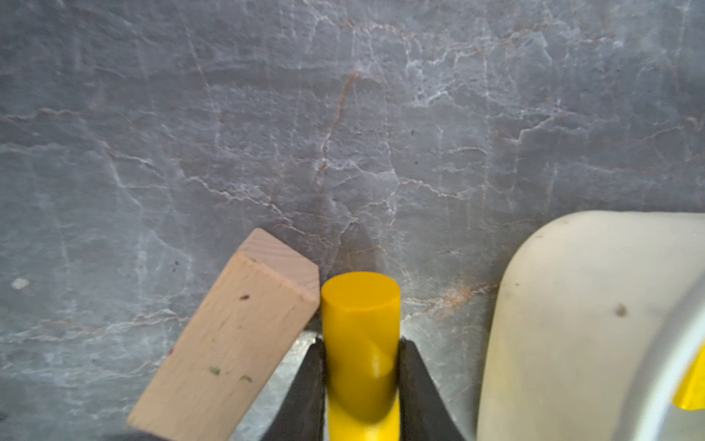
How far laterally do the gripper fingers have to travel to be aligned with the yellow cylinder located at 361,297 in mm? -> 2 to the right
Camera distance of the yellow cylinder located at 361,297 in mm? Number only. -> 82
